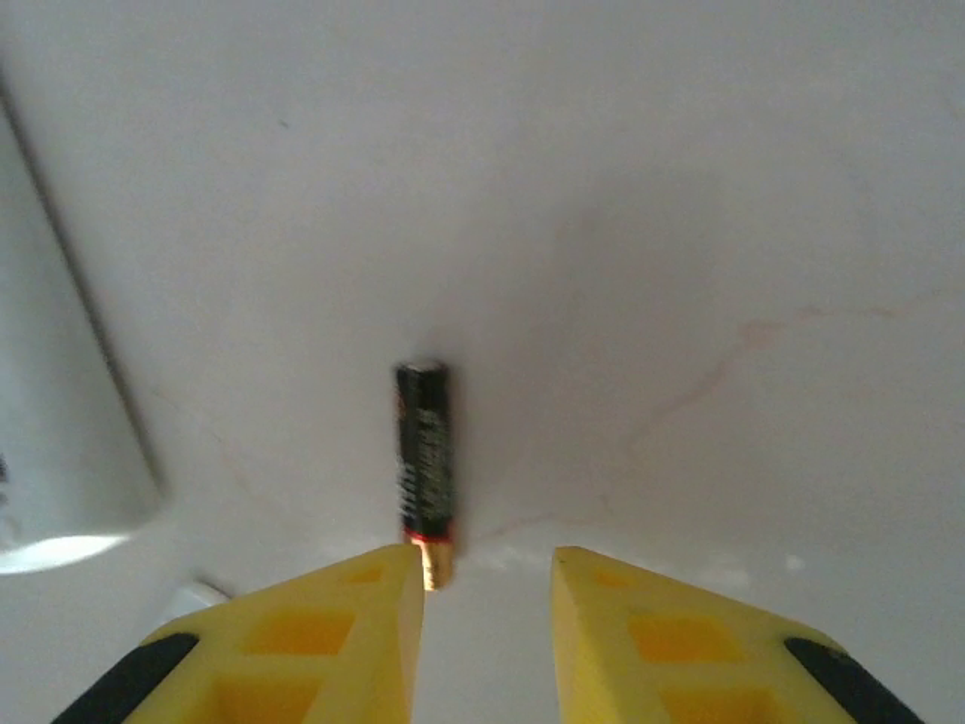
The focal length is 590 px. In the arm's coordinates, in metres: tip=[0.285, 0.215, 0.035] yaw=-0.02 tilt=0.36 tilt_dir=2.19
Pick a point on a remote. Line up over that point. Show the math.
Remote: at (61, 408)
Where the gripper would land: (511, 519)
Gap right in the image: about -0.088 m
Gap up in the image: about 0.020 m
Image right, in the arm's axes = (cos(yaw), sin(yaw)) = (cos(-0.02), sin(-0.02)) = (1.000, -0.020)
Image up, in the arm's axes = (-sin(yaw), cos(yaw)) = (0.020, 1.000)
Move = gap right * image right + gap up * image up = -0.088 * (1.000, -0.020) + 0.020 * (0.020, 1.000) = (-0.088, 0.022) m
Goal = tip + move = (0.285, 0.215) + (-0.088, 0.022) = (0.197, 0.237) m
Length of the move = sqrt((-0.088)^2 + 0.022^2) = 0.091 m
Lined up to begin with (within 0.02 m)? 0.091 >= 0.02, so no
